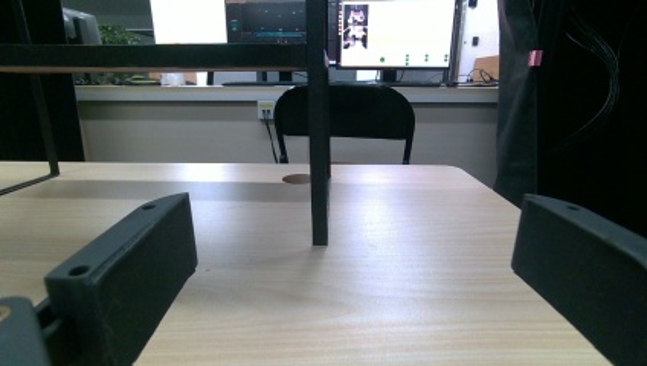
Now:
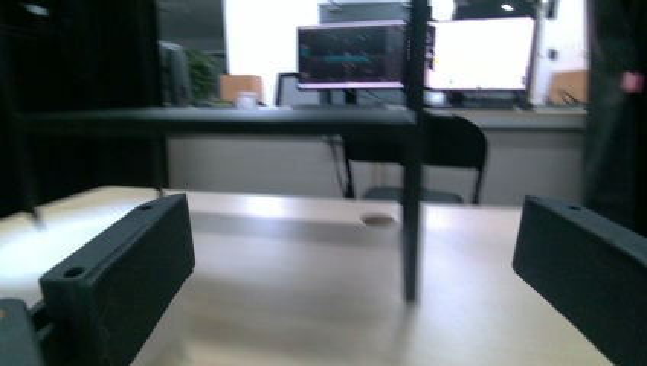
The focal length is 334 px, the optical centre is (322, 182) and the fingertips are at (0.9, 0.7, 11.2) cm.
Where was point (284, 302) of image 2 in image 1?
[200, 253]
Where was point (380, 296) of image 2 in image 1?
[296, 241]
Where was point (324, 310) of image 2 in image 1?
[241, 256]
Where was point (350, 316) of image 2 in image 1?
[262, 260]
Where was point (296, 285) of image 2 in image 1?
[215, 237]
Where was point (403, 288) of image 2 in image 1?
[312, 233]
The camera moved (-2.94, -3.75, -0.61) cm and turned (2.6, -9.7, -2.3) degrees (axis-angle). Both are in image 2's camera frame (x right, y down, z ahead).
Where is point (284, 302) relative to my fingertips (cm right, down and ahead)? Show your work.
Same point in image 1: (200, 253)
Lens distortion: small
With the camera's turn undone = (200, 253) rotated by (-2.6, 9.7, 2.3) degrees = (257, 262)
Disparity in y = 262 − 302 = -40 px
Pixels from centre = 262 − 182 = 80 px
Depth = (focal length × move down − pixels from centre × move ahead) ÷ disparity = (334 × (-3.75) − 80 × (-0.61)) ÷ (-40) = (-1252.5 − (-48.8)) ÷ (-40) = -1203.7 ÷ (-40) = 30.1 cm
Right of the camera = (x − centre x) × depth ÷ focal length = (284 − 322) × 30.1 ÷ 334 = -3.4 cm
Down from the camera = (y − centre y) × depth ÷ focal length = (302 − 182) × 30.1 ÷ 334 = 10.8 cm
From the fingertips = (right, down, depth) − fingertips = (-3.4, 10.8, 30.1) − (0.9, 0.7, 11.2) = (-4.3, 10.1, 18.9) cm
Between the fingers? no
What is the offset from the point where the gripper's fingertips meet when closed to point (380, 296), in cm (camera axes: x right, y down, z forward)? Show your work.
Same point in image 1: (296, 241)
Lens distortion: small
With the camera's turn undone = (296, 241) rotated by (-2.6, 9.7, 2.3) degrees = (350, 257)
Disparity in y = 257 − 296 = -39 px
Pixels from centre = 257 − 182 = 75 px
Depth = (focal length × move down − pixels from centre × move ahead) ÷ disparity = (334 × (-3.75) − 75 × (-0.61)) ÷ (-39) = (-1252.5 − (-45.75)) ÷ (-39) = -1206.75 ÷ (-39) = 30.9 cm
Right of the camera = (x − centre x) × depth ÷ focal length = (380 − 322) × 30.9 ÷ 334 = 5.4 cm
Down from the camera = (y − centre y) × depth ÷ focal length = (296 − 182) × 30.9 ÷ 334 = 10.5 cm
From the fingertips = (right, down, depth) − fingertips = (5.4, 10.5, 30.9) − (0.9, 0.7, 11.2) = (4.5, 9.8, 19.7) cm
Between the fingers? no
